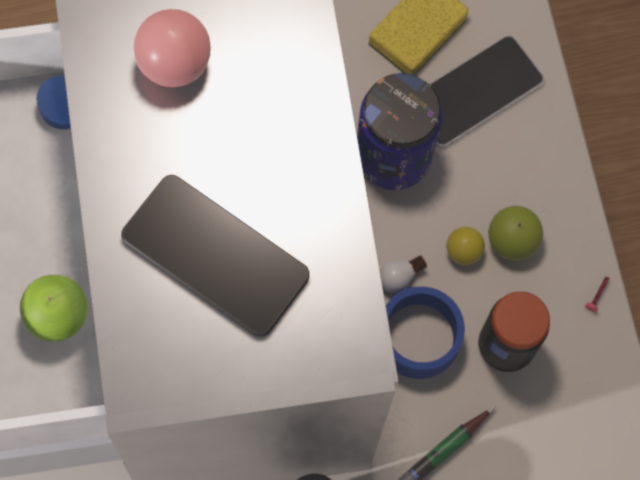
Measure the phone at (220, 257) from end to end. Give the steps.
Physical span ~ 15.3 cm
Edge pixels: (142, 203), (289, 306)
Span in pixels = sqrt((289 - 142)**2 + (306 - 203)**2) = 179 px
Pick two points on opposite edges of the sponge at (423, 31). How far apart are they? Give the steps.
Physical span ~ 7.1 cm
Edge pixels: (396, 5), (440, 47)
Span in pixels = sqrt((440 - 396)**2 + (47 - 5)**2) = 61 px
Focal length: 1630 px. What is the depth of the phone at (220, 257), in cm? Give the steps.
Distance = focal length * physical span / span in pixels = 1630 * 15.3 / 179 = 139.3 cm
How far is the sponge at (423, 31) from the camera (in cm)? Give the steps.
Distance = focal length * physical span / span in pixels = 1630 * 7.1 / 61 = 189.7 cm
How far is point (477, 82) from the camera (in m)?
1.882
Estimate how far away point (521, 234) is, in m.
1.781
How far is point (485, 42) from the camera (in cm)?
190.6
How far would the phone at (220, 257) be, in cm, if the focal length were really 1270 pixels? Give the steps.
Distance = focal length * physical span / span in pixels = 1270 * 15.3 / 179 = 108.6 cm
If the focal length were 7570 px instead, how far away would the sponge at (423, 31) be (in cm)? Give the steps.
Distance = focal length * physical span / span in pixels = 7570 * 7.1 / 61 = 881.1 cm
